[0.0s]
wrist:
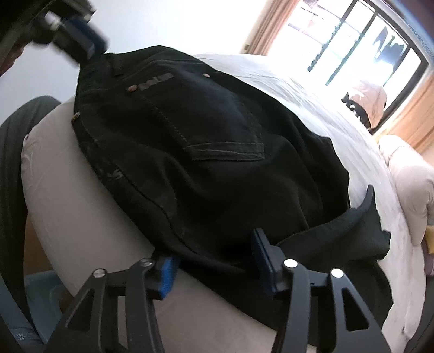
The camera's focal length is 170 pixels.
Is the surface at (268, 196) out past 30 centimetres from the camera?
Nope
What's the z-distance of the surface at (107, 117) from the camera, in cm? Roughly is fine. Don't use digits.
Twelve centimetres
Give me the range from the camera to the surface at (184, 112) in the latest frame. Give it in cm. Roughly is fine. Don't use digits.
Fourteen centimetres
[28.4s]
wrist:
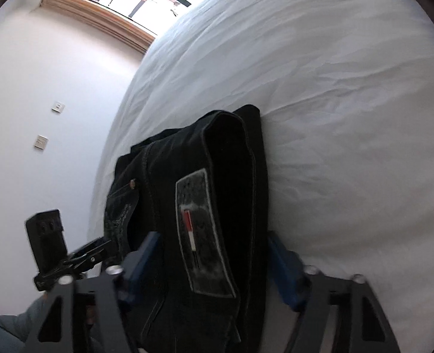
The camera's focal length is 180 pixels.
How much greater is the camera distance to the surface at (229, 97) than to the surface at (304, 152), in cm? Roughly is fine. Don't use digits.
Seven centimetres
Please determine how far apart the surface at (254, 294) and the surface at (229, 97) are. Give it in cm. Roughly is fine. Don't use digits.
Eighteen centimetres
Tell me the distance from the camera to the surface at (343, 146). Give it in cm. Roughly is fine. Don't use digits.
Ten centimetres
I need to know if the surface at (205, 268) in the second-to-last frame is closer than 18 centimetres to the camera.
Yep
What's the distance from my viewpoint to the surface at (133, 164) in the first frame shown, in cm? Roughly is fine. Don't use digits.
Eleven centimetres
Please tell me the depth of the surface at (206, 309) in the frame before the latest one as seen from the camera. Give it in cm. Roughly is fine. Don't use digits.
Nine centimetres
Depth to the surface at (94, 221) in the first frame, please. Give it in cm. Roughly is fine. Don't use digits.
Ten centimetres
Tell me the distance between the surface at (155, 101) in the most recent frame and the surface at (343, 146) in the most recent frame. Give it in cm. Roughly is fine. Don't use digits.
Thirty-four centimetres
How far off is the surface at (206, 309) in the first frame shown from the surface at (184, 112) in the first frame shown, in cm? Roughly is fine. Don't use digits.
Sixteen centimetres
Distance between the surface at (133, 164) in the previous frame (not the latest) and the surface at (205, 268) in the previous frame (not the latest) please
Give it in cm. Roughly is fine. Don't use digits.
Eight centimetres
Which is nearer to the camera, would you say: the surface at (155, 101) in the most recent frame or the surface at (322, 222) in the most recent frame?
The surface at (322, 222) in the most recent frame
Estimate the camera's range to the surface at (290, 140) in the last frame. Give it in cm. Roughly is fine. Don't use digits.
Thirteen centimetres
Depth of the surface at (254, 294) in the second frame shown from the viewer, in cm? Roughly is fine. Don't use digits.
Ten centimetres
